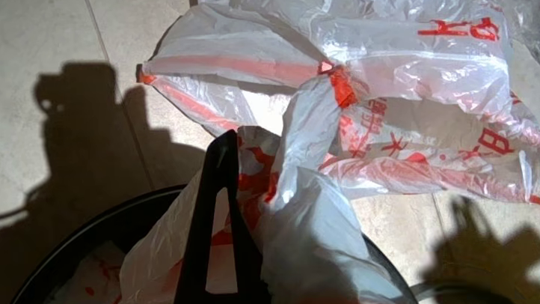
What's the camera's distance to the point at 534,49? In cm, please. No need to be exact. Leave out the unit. 65
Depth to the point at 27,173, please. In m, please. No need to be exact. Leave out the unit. 0.49
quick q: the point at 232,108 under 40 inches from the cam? Yes
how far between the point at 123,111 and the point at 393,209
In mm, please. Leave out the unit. 348
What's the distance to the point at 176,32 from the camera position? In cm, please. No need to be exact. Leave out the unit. 45
